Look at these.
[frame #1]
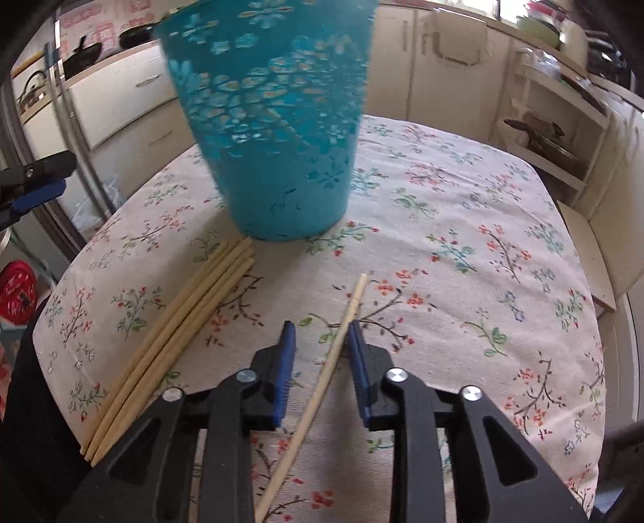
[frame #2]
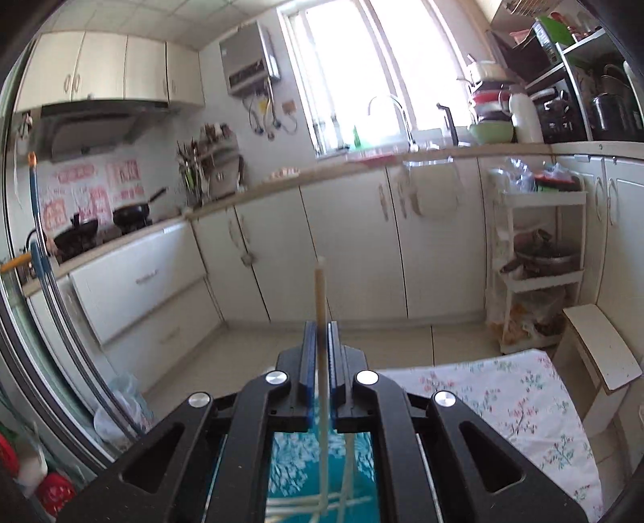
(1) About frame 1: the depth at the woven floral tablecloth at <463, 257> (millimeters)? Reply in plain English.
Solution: Its depth is about 157 millimeters.
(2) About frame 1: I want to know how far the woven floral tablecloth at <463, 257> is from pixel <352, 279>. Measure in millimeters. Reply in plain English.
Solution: I'd say 84 millimeters.
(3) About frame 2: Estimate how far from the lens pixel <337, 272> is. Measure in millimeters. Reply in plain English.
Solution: 1103 millimeters or so.
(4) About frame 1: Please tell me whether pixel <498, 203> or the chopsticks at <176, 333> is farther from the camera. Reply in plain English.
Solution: Pixel <498, 203> sits farther back.
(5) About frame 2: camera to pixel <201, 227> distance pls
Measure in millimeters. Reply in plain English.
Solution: I'd say 1252 millimeters.
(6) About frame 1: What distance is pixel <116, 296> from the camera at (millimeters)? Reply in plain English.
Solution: It's about 144 millimeters away.
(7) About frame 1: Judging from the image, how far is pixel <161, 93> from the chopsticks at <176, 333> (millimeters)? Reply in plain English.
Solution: approx 1309 millimeters
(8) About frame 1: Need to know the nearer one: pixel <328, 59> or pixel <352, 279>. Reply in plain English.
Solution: Pixel <328, 59> is closer.
